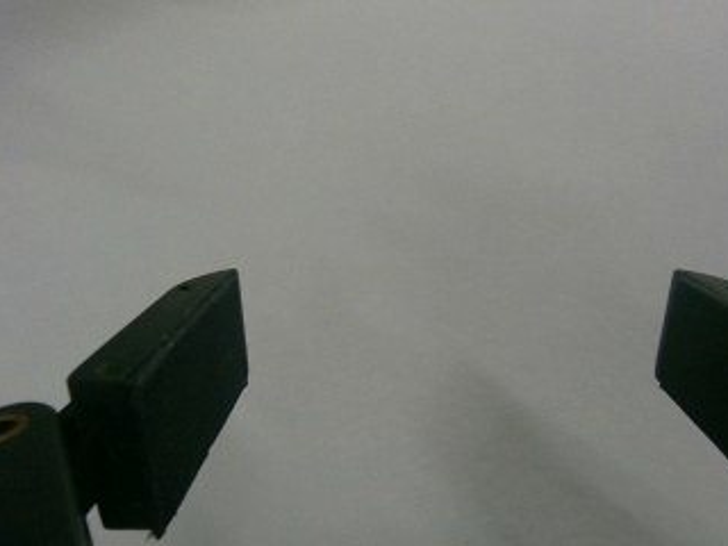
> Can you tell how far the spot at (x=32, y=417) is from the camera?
6.5 cm
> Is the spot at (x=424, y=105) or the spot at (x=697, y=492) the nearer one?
the spot at (x=697, y=492)
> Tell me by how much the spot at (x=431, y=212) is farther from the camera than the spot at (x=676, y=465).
5.7 cm
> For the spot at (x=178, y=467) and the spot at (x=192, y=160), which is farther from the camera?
the spot at (x=192, y=160)
